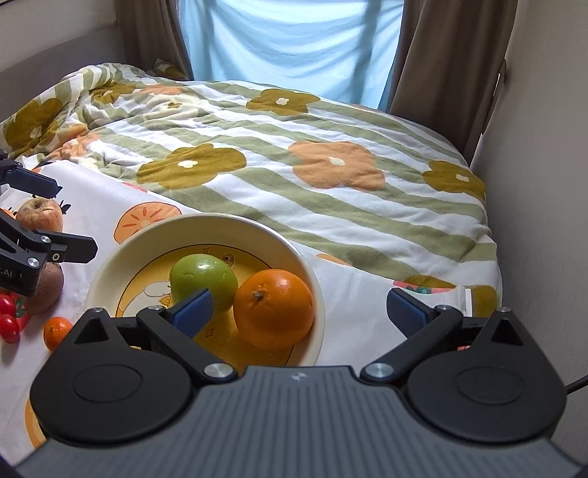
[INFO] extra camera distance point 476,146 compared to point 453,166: 23.2 centimeters
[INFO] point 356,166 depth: 75.8 centimeters
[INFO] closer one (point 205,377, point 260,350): point 205,377
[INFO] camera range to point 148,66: 140.3 centimeters
